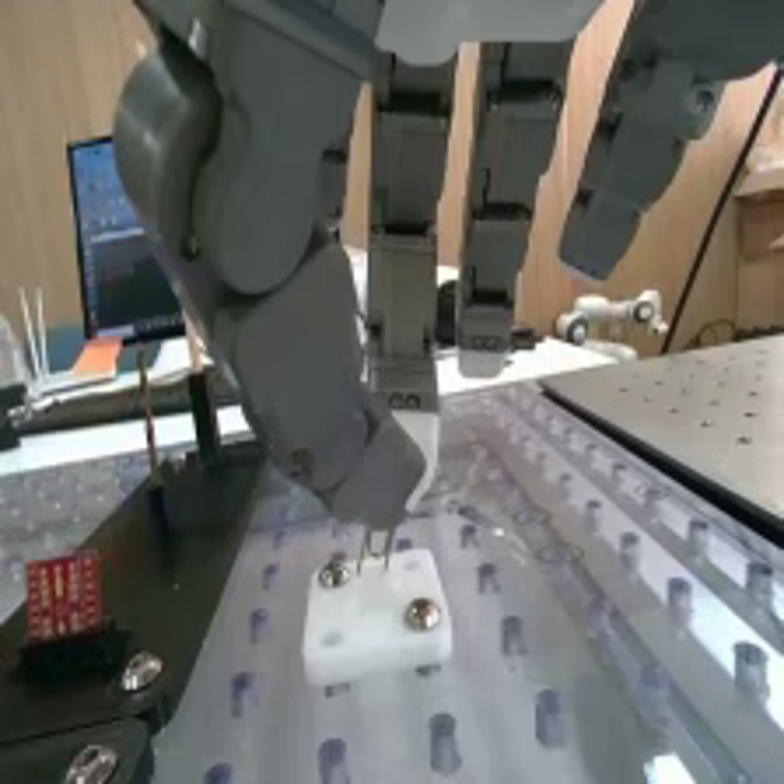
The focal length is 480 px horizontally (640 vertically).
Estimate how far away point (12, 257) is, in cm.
247.9
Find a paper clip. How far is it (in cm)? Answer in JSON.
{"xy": [376, 547], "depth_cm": 16.8}
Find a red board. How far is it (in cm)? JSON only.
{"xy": [64, 596], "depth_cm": 13.5}
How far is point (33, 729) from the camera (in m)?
0.11
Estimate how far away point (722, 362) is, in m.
0.34
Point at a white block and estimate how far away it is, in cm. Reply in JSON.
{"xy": [376, 635], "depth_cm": 12.7}
